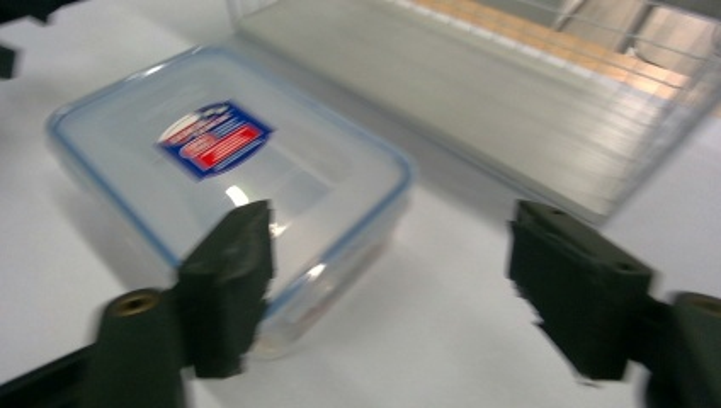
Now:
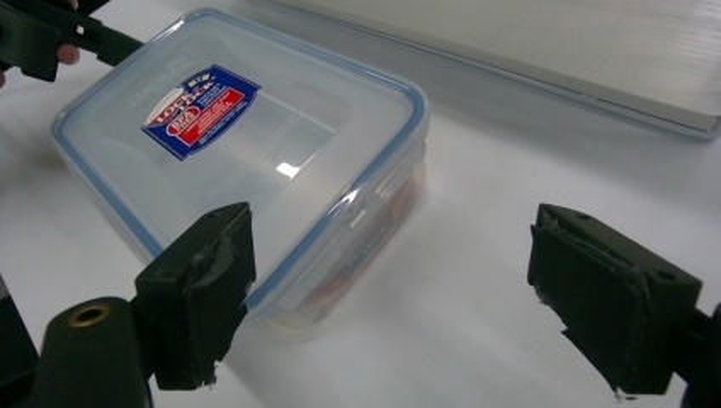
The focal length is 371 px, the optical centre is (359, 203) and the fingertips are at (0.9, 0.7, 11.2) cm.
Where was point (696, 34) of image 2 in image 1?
[591, 154]
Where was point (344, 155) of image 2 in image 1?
[339, 209]
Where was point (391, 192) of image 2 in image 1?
[377, 240]
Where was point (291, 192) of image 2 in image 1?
[289, 237]
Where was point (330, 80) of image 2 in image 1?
[333, 139]
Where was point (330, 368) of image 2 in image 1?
[301, 384]
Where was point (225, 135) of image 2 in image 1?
[239, 167]
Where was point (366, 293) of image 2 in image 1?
[335, 320]
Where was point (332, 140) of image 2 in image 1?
[330, 194]
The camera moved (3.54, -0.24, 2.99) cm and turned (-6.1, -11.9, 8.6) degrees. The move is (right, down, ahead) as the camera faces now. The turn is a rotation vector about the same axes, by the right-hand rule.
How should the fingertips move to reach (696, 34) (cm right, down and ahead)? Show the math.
In image 1: (591, 154)
Lens distortion: small
With the camera's turn undone = (591, 154) rotated by (6.1, 11.9, -8.6) degrees = (709, 52)
Shift in y = 52 - 34 = 18 px
Pixels from centre = 52 - 203 = -151 px
Depth = (focal length * move down - pixels from centre * move ahead) / shift = (371 * (-0.24) - (-151) * 2.99) / 18 = (-89.04 - (-451.49)) / 18 = 362.45 / 18 = 20.1 cm
Right of the camera = (x - centre x) * depth / focal length = (696 - 359) * 20.1 / 371 = 18.3 cm
Down from the camera = (y - centre y) * depth / focal length = (34 - 203) * 20.1 / 371 = -9.2 cm
Offset = (right, down, depth) - fingertips = (18.3, -9.2, 20.1) - (0.9, 0.7, 11.2) = (17.4, -9.9, 8.9) cm
Between the fingers? no
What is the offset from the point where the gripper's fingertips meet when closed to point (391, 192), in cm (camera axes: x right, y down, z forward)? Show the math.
In image 1: (377, 240)
Lens distortion: small
With the camera's turn undone = (377, 240) rotated by (6.1, 11.9, -8.6) degrees = (458, 192)
Shift in x = 458 - 391 = 67 px
Pixels from centre = 458 - 359 = 99 px
Depth = (focal length * move right - pixels from centre * move ahead) / shift = (371 * 3.54 - 99 * 2.99) / 67 = (1313.34 - 296.01) / 67 = 1017.33 / 67 = 15.2 cm
Right of the camera = (x - centre x) * depth / focal length = (391 - 359) * 15.2 / 371 = 1.3 cm
Down from the camera = (y - centre y) * depth / focal length = (192 - 203) * 15.2 / 371 = -0.5 cm
Offset = (right, down, depth) - fingertips = (1.3, -0.5, 15.2) - (0.9, 0.7, 11.2) = (0.4, -1.2, 4.0) cm
Between the fingers? no
